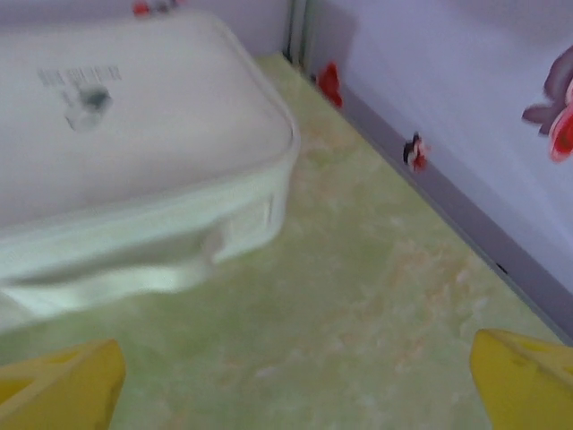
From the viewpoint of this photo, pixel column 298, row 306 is 26 cm away.
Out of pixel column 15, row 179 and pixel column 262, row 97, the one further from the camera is pixel column 262, row 97.
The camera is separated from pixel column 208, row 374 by 22 cm.
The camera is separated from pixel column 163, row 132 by 22 cm.
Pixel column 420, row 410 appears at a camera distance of 22 cm.
